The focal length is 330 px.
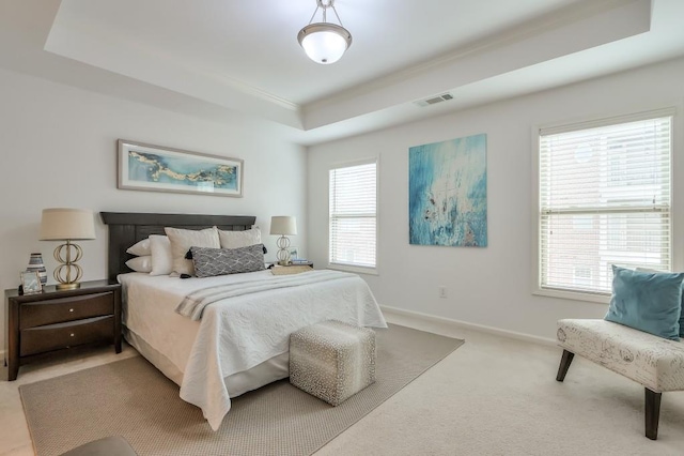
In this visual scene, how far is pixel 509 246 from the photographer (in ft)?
11.3

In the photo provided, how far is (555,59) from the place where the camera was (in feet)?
8.52

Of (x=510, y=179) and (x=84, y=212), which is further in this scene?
(x=510, y=179)

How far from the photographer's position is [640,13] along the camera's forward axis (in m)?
2.25

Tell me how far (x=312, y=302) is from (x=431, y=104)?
7.89 feet

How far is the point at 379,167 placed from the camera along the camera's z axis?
450cm

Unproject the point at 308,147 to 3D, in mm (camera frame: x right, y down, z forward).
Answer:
(-540, -1294, 5371)

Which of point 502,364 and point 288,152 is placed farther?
point 288,152

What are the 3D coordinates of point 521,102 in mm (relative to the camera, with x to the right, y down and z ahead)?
(1791, -1256, 3350)

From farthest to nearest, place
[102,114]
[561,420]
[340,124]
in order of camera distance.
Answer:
[340,124], [102,114], [561,420]

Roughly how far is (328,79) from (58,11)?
2.20 meters

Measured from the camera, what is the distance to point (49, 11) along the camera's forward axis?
2.12m

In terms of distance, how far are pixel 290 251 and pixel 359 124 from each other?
83.3 inches

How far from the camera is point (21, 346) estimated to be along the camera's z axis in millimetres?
2453

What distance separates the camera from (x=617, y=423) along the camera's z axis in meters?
1.95

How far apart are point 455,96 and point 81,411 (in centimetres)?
386

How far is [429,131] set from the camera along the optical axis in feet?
13.2

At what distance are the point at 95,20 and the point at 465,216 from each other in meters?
3.75

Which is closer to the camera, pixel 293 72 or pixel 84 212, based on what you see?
pixel 84 212

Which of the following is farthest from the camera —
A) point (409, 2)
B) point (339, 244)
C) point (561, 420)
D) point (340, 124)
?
point (339, 244)

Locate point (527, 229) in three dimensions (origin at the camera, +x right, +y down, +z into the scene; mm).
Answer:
(1836, 16, 3314)

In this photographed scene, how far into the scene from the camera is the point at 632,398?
2.21 m

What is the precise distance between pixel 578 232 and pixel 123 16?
4161 millimetres
